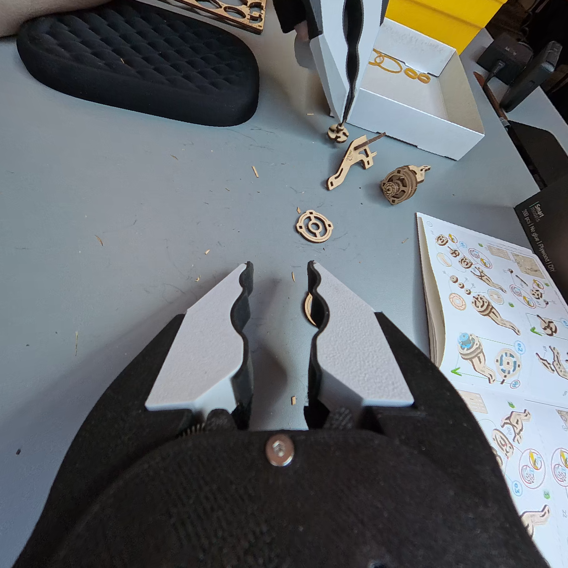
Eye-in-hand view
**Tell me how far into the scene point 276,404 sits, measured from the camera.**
14.2 centimeters

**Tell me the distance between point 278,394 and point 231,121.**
22.9 centimeters

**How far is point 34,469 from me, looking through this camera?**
10.7 centimeters

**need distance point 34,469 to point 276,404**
11.4 centimeters

